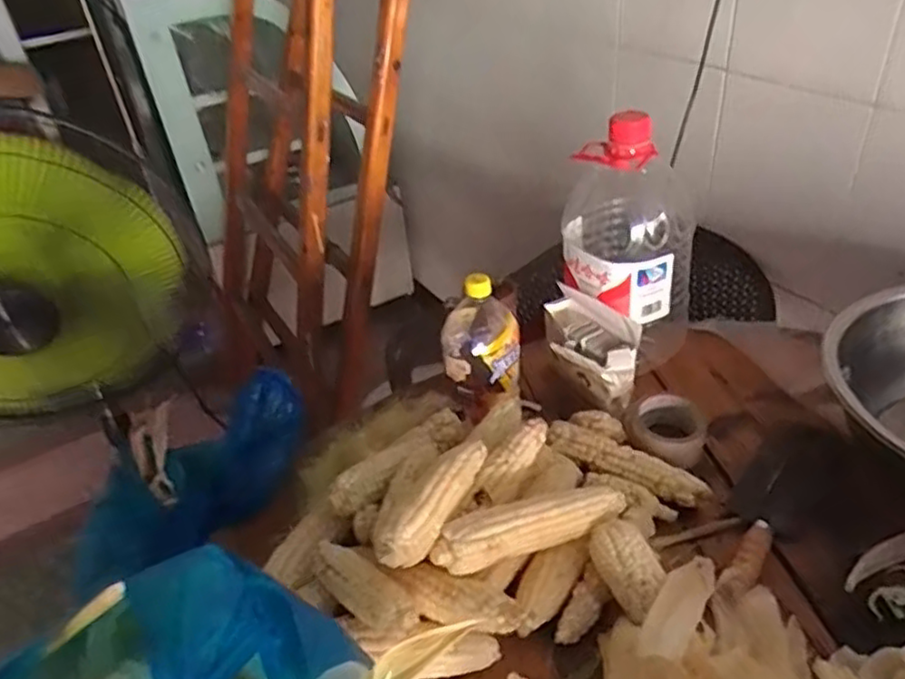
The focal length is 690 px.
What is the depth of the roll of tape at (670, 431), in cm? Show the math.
Edge pixels: (623, 424), (707, 424)
Physical span ~ 10.3 cm
Apparent span = 707 - 623 = 84 px
Depth = focal length * physical span / apparent span = 690 * 10.3 / 84 = 84.6 cm
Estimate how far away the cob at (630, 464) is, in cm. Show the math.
Edge pixels: (548, 431), (708, 499)
Physical span ~ 20.5 cm
Apparent span = sqrt((708 - 548)**2 + (499 - 431)**2) = 174 px
Depth = focal length * physical span / apparent span = 690 * 20.5 / 174 = 81.3 cm
